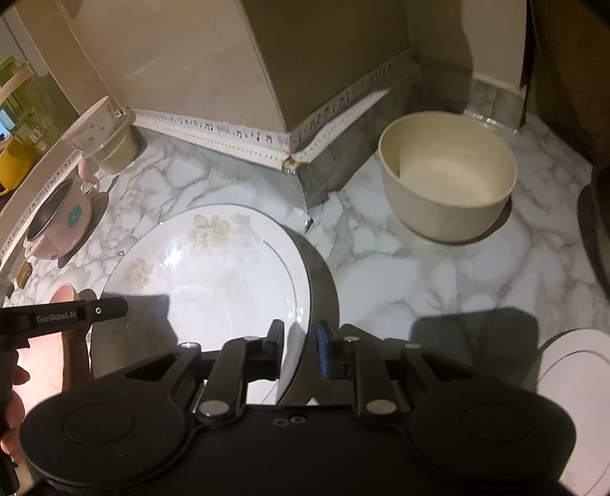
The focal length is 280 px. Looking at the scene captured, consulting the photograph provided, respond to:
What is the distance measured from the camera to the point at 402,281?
0.660ft

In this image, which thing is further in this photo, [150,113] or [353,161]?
[150,113]

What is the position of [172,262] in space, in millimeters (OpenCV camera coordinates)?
(-117, 3, 242)

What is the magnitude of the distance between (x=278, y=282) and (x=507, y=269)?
179 mm

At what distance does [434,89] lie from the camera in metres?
0.290

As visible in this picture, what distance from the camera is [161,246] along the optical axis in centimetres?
24.4

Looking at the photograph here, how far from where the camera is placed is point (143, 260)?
0.787 ft

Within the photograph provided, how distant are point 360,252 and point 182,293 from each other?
0.155 metres

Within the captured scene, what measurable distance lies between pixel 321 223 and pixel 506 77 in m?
0.291

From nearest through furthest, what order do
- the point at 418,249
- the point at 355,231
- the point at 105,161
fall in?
the point at 418,249 → the point at 355,231 → the point at 105,161

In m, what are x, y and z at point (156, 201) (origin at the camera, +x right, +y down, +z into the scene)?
(-0.187, -0.076, 0.333)

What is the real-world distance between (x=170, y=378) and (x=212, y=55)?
0.712 ft

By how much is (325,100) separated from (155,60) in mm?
191

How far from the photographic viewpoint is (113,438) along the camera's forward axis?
0.127 ft

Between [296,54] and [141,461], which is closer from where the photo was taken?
[141,461]

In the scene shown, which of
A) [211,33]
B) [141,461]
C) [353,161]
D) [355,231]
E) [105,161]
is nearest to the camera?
[141,461]

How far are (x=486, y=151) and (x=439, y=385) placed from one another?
222 millimetres

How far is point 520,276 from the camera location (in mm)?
175

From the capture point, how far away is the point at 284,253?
7.25 inches

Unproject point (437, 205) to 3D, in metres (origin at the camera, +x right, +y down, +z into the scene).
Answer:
(0.088, -0.034, 0.165)

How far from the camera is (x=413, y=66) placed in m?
0.272

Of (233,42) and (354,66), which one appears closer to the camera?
(233,42)

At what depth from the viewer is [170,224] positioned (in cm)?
24.5
